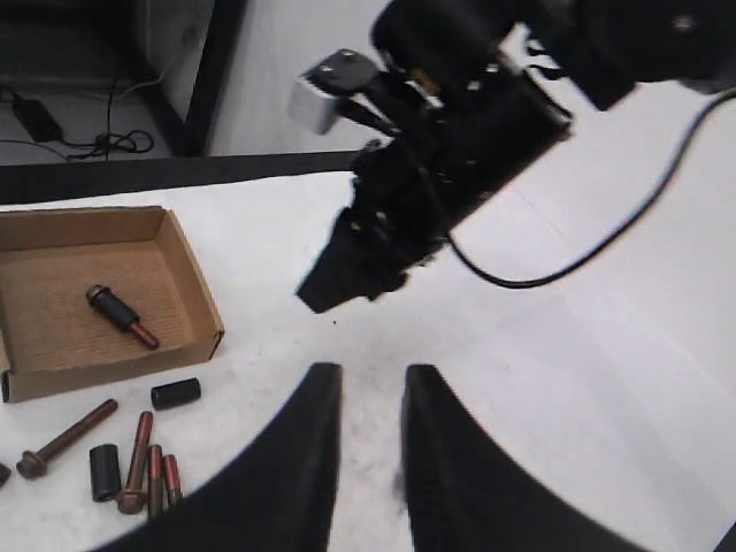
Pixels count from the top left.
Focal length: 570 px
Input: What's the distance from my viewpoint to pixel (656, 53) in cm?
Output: 24.7 centimetres, roughly.
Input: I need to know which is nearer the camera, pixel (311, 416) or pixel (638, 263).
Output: Looks like pixel (311, 416).
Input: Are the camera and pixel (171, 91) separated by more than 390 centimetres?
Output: nope
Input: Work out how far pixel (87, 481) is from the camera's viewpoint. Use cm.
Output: About 38.2 centimetres from the camera.
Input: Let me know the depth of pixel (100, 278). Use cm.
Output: Depth: 49.8 centimetres.
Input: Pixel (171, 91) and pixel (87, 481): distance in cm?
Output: Around 165.0 centimetres.
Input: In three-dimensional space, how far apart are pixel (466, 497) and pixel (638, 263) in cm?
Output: The distance is about 81.4 centimetres.
